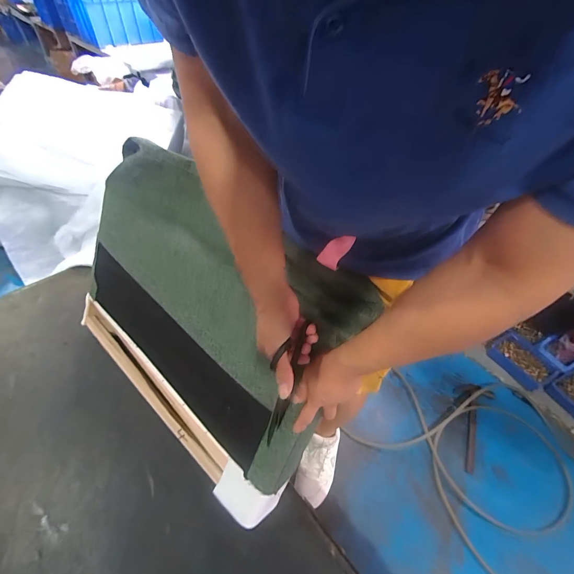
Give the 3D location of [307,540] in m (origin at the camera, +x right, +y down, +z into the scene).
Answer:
(0.042, 0.515, 0.660)

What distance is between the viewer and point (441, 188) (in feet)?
0.716

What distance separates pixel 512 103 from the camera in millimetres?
165

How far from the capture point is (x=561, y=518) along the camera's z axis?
0.917 meters

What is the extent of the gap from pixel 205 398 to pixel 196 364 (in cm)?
6.9

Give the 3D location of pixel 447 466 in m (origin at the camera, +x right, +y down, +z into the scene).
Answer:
(0.497, 0.557, 1.008)

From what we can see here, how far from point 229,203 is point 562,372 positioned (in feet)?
4.440

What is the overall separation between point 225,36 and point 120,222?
65.6 centimetres

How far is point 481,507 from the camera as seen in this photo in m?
0.935

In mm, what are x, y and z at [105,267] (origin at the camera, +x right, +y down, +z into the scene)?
(-469, -51, 840)

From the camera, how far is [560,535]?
35.29 inches

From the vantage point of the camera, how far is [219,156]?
35.0 centimetres

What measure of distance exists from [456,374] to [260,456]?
3.134 ft

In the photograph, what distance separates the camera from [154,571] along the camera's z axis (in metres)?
0.623

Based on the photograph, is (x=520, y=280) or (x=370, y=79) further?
(x=520, y=280)

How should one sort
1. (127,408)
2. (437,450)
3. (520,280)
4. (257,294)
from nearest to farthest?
(520,280) → (257,294) → (127,408) → (437,450)

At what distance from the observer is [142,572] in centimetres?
61.7

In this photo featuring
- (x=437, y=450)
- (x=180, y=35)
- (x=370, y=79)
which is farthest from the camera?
(x=437, y=450)

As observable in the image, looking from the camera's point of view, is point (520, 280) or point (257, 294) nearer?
point (520, 280)

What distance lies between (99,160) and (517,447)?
2.301 meters

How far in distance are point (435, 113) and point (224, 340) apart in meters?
0.491

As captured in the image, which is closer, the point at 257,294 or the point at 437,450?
the point at 257,294

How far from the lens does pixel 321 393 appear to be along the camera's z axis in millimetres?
474
